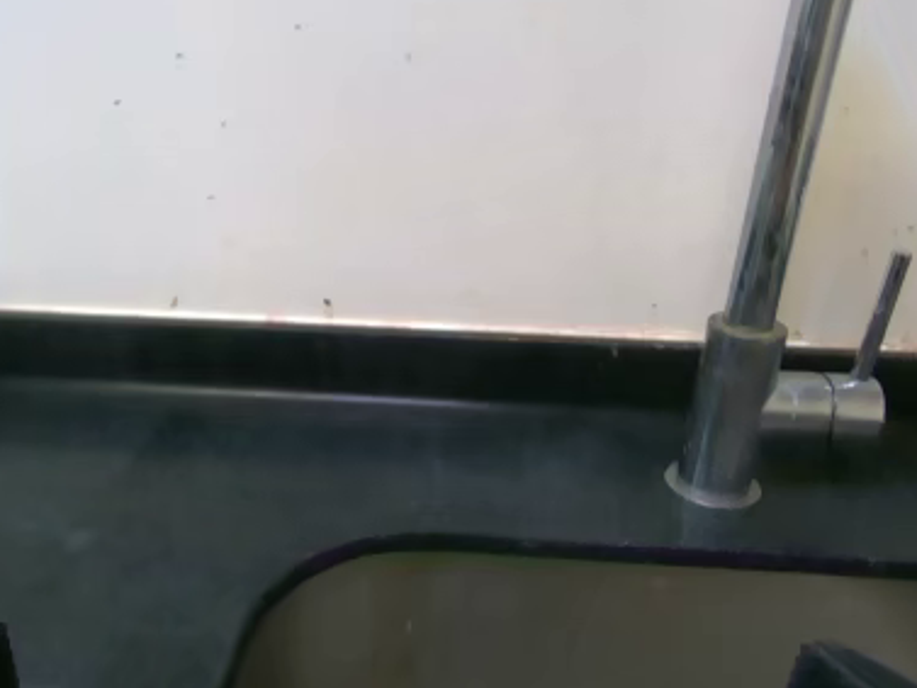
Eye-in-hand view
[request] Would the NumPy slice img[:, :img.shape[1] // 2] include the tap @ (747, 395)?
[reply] no
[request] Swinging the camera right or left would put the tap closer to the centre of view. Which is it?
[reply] right
